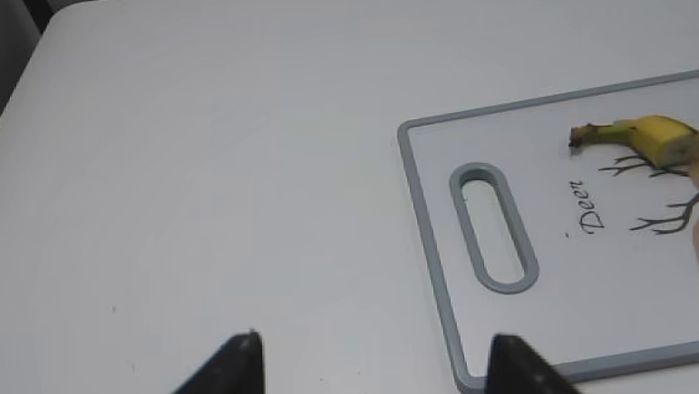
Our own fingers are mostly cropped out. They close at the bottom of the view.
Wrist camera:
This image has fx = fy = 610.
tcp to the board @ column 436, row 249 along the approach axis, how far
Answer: 27.0 centimeters
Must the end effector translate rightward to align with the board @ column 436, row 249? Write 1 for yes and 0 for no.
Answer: 1
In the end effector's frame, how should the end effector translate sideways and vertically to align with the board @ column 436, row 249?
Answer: 4.4 centimeters to the right; 8.9 centimeters down
